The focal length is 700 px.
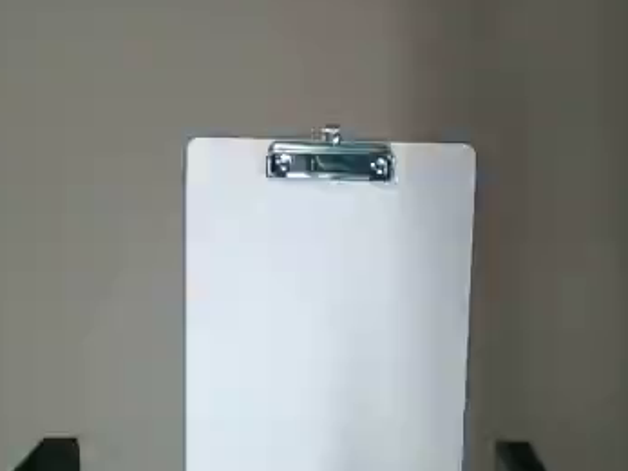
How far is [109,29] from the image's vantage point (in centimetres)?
54.5

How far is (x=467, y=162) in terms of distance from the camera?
21.22 inches

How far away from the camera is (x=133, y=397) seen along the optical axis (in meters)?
0.573

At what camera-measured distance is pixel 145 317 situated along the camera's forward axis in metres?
0.566

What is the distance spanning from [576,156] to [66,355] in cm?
43.4

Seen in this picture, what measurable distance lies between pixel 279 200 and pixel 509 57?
0.207m

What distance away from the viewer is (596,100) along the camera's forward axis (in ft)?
1.735

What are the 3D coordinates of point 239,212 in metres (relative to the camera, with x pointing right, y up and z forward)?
(-0.058, 0.018, 0.553)

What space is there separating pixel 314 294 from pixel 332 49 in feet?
0.624

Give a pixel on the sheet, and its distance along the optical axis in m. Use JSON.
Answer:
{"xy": [332, 332], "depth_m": 0.558}

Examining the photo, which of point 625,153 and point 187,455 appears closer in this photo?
point 625,153

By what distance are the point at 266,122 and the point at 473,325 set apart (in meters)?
0.226

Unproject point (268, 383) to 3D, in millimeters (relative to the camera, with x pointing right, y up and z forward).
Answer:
(-36, -118, 565)

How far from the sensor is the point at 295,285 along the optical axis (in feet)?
1.825

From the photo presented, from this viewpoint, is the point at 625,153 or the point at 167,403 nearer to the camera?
the point at 625,153

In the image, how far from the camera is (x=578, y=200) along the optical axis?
21.15 inches

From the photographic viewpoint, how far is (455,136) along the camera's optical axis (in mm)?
538
